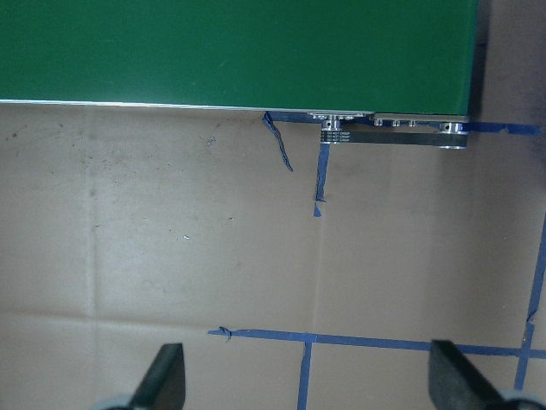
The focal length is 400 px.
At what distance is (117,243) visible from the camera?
445 mm

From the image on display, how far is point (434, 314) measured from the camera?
17.25 inches

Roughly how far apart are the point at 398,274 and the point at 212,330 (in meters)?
0.217

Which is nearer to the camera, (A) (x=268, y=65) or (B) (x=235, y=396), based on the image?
(A) (x=268, y=65)

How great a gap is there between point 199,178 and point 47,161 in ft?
0.541

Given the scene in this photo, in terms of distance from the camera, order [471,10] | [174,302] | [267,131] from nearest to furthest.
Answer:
[471,10] → [267,131] → [174,302]

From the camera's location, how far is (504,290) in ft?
1.410

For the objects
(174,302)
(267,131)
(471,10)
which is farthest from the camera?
(174,302)

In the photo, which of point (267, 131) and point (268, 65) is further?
point (267, 131)

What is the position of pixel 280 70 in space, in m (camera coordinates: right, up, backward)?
(0.006, 0.113, -0.338)

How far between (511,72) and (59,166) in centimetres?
47.5

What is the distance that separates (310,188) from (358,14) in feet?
0.559

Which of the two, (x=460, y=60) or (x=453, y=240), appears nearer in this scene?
(x=460, y=60)

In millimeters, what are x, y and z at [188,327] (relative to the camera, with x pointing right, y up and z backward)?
(-96, -139, -456)

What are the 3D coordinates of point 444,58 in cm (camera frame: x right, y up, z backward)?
(14.1, 12.1, -33.1)

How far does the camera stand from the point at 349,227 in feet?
1.404

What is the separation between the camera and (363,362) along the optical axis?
1.482 feet

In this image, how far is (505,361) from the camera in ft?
1.452

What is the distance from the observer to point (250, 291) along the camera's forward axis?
0.445 m

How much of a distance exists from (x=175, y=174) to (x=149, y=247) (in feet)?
0.287

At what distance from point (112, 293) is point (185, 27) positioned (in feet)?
0.969

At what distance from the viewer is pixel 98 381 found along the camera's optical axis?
474mm

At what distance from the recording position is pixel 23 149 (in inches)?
17.02
